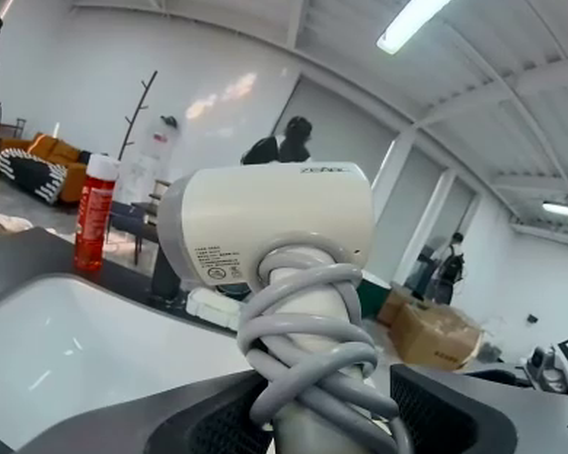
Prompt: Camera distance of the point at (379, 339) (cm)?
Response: It's 220.1 cm away.

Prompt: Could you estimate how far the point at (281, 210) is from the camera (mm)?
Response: I'd estimate 115 mm.

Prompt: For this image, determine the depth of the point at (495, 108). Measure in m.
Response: Maybe 1.680 m.

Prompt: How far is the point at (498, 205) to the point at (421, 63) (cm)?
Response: approx 322.4 cm

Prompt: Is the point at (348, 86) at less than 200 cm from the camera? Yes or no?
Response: No

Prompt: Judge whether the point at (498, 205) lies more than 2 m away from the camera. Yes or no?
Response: Yes

